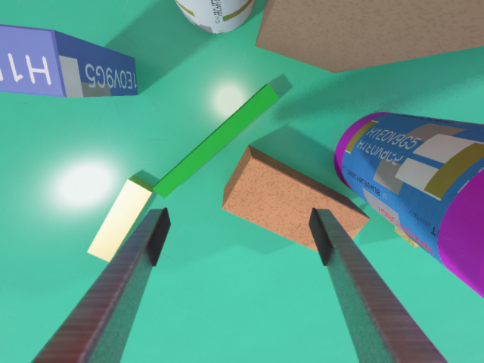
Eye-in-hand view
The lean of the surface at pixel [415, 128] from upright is 0°.
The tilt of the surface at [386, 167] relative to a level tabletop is 90°.
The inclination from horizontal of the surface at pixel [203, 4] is 90°.
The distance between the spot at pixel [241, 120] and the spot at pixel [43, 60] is 10.5 centimetres.
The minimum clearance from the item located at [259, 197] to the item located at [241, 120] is 1.4 centimetres.
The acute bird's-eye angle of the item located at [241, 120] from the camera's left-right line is 41°.
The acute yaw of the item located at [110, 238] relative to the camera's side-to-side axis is 55°.
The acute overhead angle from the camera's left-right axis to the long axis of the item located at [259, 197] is 28°.
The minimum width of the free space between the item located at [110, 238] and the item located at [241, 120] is 0.6 centimetres.
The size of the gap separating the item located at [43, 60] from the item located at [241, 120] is 5.5 centimetres.
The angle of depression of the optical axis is 68°.
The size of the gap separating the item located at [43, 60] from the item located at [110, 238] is 6.3 centimetres.
